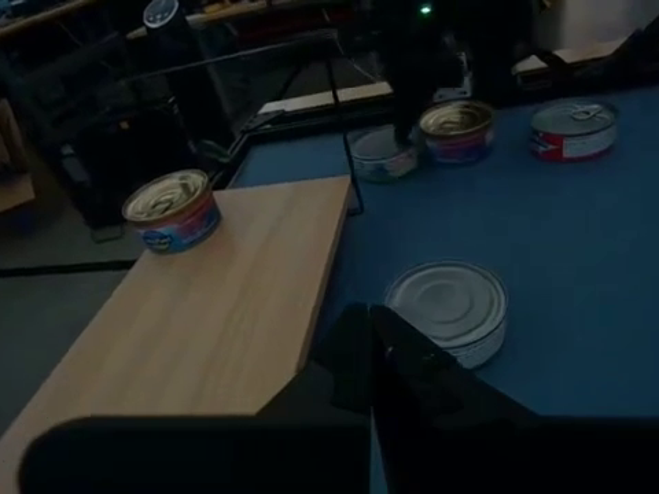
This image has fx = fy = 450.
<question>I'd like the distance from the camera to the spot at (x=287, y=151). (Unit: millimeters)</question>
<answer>It's about 635 millimeters away.</answer>
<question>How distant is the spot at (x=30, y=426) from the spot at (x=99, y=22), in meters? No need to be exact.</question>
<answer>About 3.90 meters, straight-line.</answer>
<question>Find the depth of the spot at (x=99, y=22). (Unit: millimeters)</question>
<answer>The depth is 3373 millimeters.</answer>
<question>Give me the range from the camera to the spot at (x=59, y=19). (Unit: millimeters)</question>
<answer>About 3182 millimeters from the camera.</answer>
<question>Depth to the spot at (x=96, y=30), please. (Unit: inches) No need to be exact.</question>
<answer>134 inches from the camera.</answer>
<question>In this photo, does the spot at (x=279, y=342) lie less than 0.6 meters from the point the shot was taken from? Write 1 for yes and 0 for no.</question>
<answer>1</answer>
